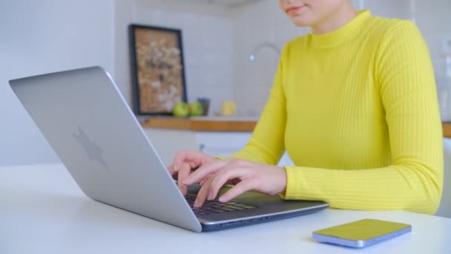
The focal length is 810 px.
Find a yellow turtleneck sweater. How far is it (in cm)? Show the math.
Pixel: (356, 119)
Opposite edges: (329, 33), (383, 209)
Size in the image = sqrt((383 - 329)**2 + (209 - 33)**2) = 184 px
Real size ~ 35.4 cm
Depth = focal length * real size / size in the image = 810 * 35.4 / 184 = 155.8 cm
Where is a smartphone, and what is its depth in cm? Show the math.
Pixel: (361, 232)
Opposite edges: (313, 238), (411, 228)
Size in the image = sqrt((411 - 313)**2 + (238 - 228)**2) = 99 px
Real size ~ 12.5 cm
Depth = focal length * real size / size in the image = 810 * 12.5 / 99 = 102.3 cm
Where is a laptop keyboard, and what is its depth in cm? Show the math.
Pixel: (215, 206)
Opposite edges: (189, 205), (255, 207)
Size in the image = sqrt((255 - 189)**2 + (207 - 205)**2) = 66 px
Real size ~ 9.6 cm
Depth = focal length * real size / size in the image = 810 * 9.6 / 66 = 117.8 cm
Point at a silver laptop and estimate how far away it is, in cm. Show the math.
Pixel: (127, 156)
Opposite edges: (10, 82), (303, 214)
Size in the image = sqrt((303 - 10)**2 + (214 - 82)**2) = 321 px
Real size ~ 44.3 cm
Depth = focal length * real size / size in the image = 810 * 44.3 / 321 = 111.8 cm
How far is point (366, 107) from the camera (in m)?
1.56
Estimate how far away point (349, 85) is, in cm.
161.1
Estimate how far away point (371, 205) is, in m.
1.26
